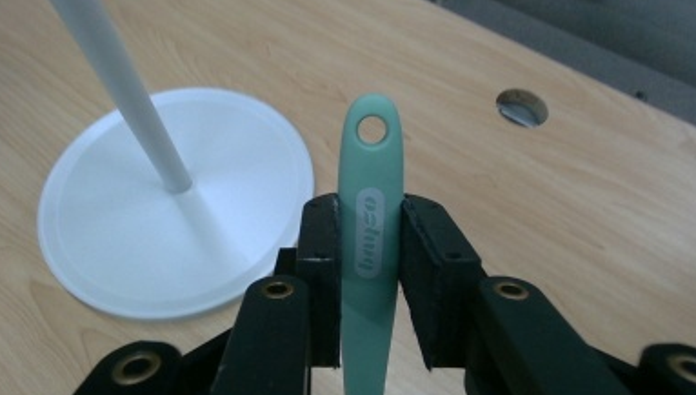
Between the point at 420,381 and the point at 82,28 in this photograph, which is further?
the point at 420,381

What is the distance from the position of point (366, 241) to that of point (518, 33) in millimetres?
1526

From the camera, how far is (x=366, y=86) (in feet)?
1.26

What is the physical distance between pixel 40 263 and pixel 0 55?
0.823 feet

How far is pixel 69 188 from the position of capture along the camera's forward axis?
11.67 inches

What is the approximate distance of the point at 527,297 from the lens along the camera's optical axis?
68 mm

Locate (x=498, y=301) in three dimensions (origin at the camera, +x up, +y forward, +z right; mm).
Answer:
(-18, 67, 25)

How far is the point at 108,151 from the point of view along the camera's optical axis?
318mm

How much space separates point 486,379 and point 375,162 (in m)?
0.05

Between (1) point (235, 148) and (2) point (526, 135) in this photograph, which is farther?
(2) point (526, 135)

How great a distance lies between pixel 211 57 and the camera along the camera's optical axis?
395 mm

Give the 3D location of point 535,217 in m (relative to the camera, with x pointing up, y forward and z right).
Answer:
(-0.016, 0.320, 0.150)

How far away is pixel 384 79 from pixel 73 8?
27.4cm

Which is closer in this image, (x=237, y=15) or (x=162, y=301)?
(x=162, y=301)

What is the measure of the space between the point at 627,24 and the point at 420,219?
5.861 ft

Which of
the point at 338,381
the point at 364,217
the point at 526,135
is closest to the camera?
the point at 364,217

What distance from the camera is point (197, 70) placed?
38.5 centimetres

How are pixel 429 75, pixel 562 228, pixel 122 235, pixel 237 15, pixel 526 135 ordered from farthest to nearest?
pixel 237 15 > pixel 429 75 > pixel 526 135 > pixel 562 228 > pixel 122 235

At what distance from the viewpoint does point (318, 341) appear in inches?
3.07

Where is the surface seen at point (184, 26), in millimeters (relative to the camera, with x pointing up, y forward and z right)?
(184, 418, -176)

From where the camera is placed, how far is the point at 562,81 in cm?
40.5

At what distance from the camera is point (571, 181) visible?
341 millimetres

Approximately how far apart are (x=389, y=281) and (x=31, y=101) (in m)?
0.41
